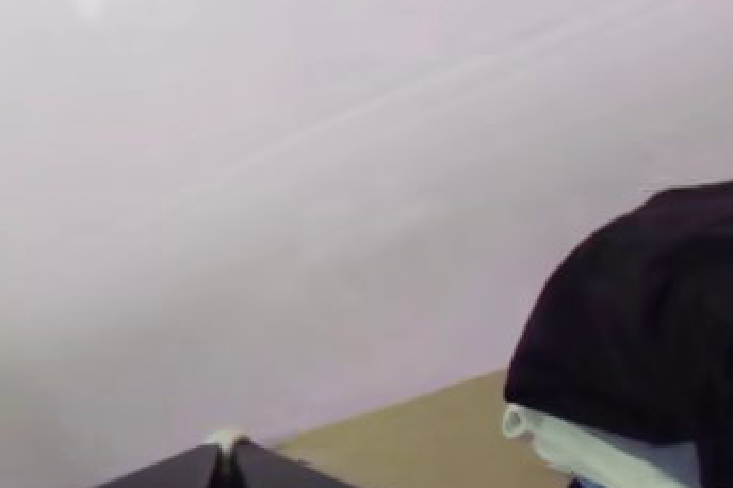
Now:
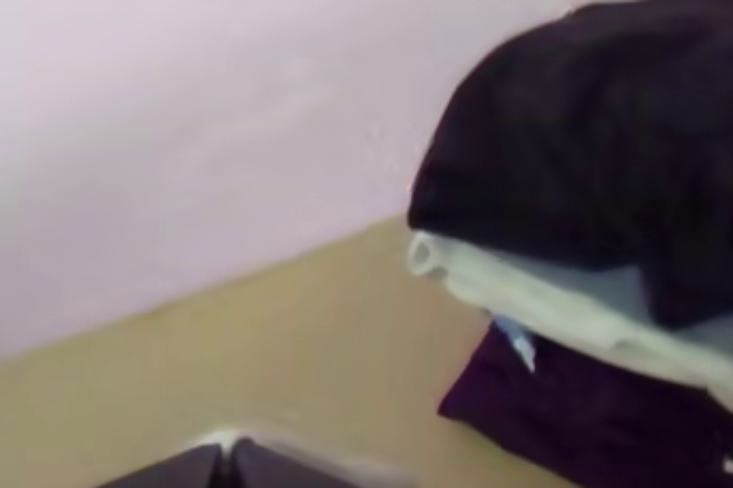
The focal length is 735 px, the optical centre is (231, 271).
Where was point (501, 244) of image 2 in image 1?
[582, 418]
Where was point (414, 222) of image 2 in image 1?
[508, 396]
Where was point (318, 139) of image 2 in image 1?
[422, 293]
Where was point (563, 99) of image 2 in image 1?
[639, 296]
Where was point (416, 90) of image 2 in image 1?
[513, 248]
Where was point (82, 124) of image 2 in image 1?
[202, 270]
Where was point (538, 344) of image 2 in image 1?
out of view
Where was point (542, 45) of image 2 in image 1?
[623, 239]
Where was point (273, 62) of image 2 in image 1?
[383, 222]
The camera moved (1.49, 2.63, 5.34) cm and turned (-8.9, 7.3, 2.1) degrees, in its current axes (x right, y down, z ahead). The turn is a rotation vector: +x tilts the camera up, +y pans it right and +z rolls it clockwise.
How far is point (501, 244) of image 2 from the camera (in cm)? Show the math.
Match in image 1: (582, 418)
Lens distortion: too large to triangulate
Depth by eye ≈ 30.4 cm
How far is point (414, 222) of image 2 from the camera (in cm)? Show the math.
Match in image 1: (508, 396)
Lens distortion: too large to triangulate
Depth by eye ≈ 33.6 cm
